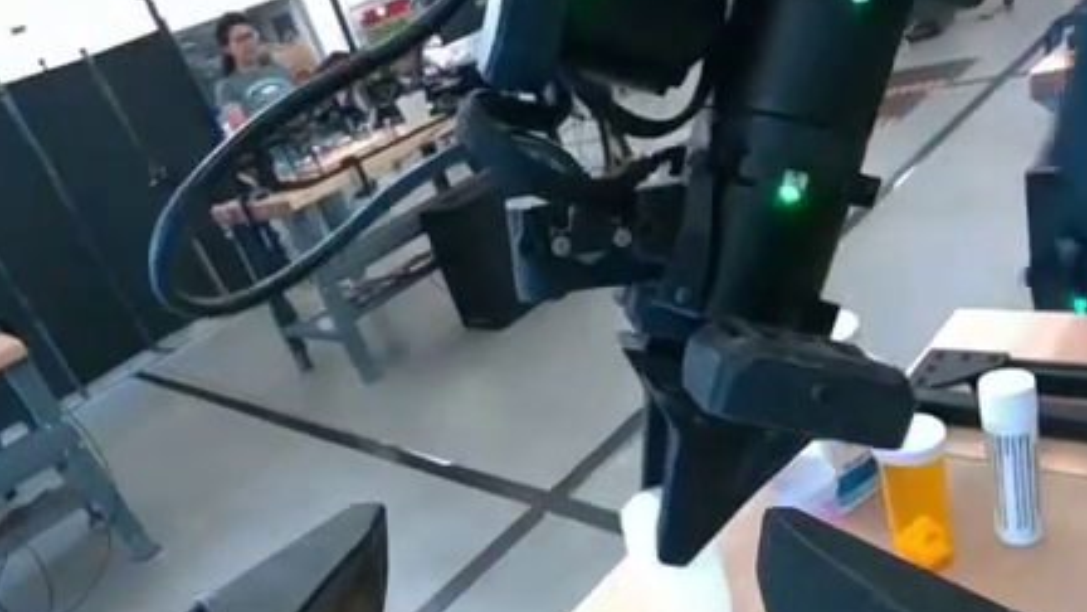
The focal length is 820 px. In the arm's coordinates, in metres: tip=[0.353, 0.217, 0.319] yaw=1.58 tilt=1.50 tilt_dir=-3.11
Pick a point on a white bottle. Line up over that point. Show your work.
White bottle: at (1005, 389)
Going straight down, the gripper lands: below the picture
Offset right in the picture ≈ 0.139 m
Offset up in the picture ≈ 0.177 m
Picture right, in the arm's axes = (cos(yaw), sin(yaw)) = (cos(1.58), sin(1.58)) = (-0.009, 1.000)
Picture up, in the arm's axes = (-sin(yaw), cos(yaw)) = (-1.000, -0.009)
Move = offset right · picture right + offset up · picture up = 0.139 · (-0.009, 1.000) + 0.177 · (-1.000, -0.009) = (-0.178, 0.137) m
Target = tip + move = (0.353, 0.217) + (-0.178, 0.137) = (0.175, 0.354) m
Distance to move = √((-0.178)² + 0.137²) = 0.225 m
Lined up before moving (within 0.02 m)? 0.225 ≥ 0.02, so no
